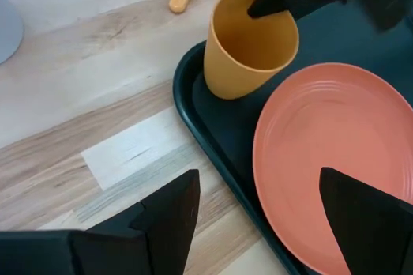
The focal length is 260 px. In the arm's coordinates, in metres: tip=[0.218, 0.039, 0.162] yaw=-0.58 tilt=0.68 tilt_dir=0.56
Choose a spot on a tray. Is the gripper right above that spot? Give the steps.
Tray: at (256, 219)
Going straight down, the gripper lands at: (193, 195)
Offset right in the image ≈ 0.064 m
Offset up in the image ≈ -0.025 m
Image right, in the arm's axes = (cos(yaw), sin(yaw)) = (cos(-0.58), sin(-0.58)) = (0.836, -0.548)
Image up, in the arm's axes = (-sin(yaw), cos(yaw)) = (0.548, 0.836)
Move = offset right * image right + offset up * image up = 0.064 * (0.836, -0.548) + (-0.025) * (0.548, 0.836) = (0.040, -0.056) m
Target = tip + move = (0.218, 0.039) + (0.040, -0.056) = (0.258, -0.017) m
Length of the move = sqrt(0.040^2 + (-0.056)^2) = 0.069 m
Lined up (within 0.02 m)? 0.069 >= 0.02, so no
